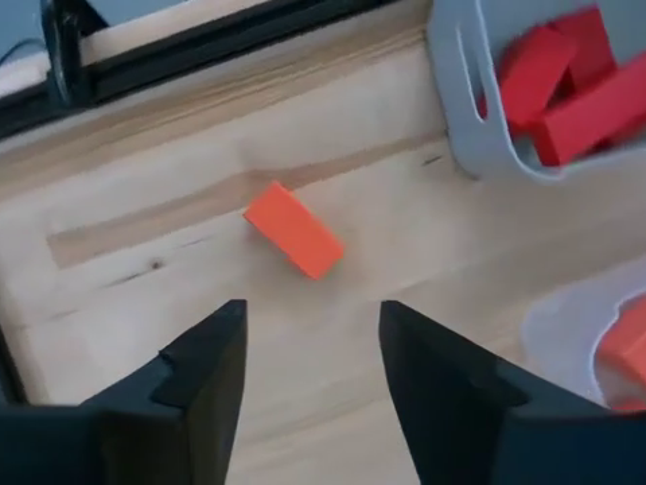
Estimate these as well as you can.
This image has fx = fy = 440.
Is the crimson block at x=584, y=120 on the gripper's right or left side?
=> right
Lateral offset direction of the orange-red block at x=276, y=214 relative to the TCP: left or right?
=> left
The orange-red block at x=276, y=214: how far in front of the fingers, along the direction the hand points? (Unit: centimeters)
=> 15.9cm
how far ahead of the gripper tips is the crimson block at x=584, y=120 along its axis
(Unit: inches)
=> 6.7in
